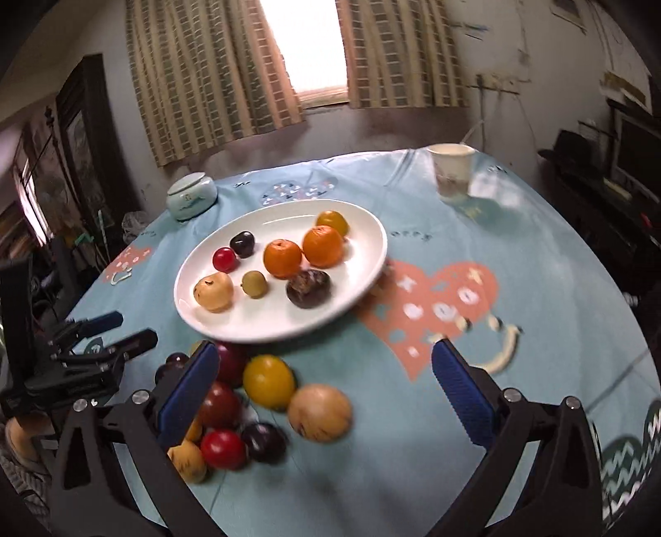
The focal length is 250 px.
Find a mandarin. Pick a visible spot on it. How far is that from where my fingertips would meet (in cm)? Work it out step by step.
Where the fingertips would meet: at (329, 340), depth ≈ 12.9 cm
Mandarin: at (322, 243), depth ≈ 27.0 cm
Ahead = object depth - fingertip depth = 27.0 - 12.9 = 14.1 cm
Right of the fingertips ≈ -0.6 cm
Down from the fingertips ≈ -6.5 cm
Straight-line distance = sqrt(ahead^2 + right^2 + down^2) = sqrt(14.1^2 + (-0.6)^2 + (-6.5)^2) = 15.5 cm
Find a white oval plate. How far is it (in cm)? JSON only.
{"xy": [272, 317], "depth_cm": 24.1}
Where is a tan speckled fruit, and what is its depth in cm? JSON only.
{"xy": [320, 412], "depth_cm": 13.6}
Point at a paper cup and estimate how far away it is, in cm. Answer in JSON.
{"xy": [453, 159], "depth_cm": 30.7}
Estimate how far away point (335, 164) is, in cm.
56.4
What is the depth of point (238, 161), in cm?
113.5
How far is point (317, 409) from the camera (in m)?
0.138
